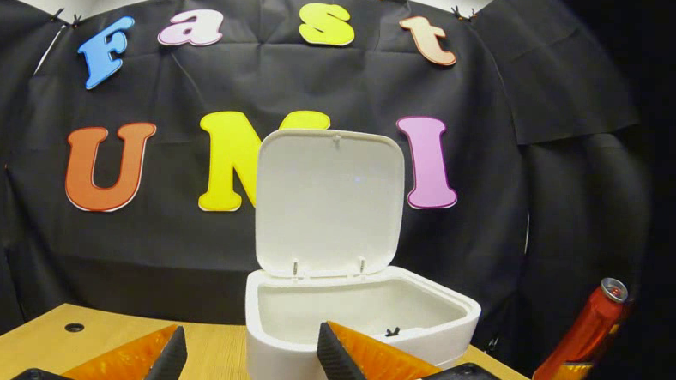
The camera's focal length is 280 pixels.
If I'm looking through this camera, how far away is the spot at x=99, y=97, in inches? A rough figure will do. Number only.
21

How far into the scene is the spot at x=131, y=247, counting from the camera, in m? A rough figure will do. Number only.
0.51

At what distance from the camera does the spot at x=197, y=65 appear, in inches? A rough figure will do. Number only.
26

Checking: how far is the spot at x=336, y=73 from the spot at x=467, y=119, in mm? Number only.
449

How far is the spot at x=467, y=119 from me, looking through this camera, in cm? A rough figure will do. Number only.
82

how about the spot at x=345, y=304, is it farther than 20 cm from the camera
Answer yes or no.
Yes

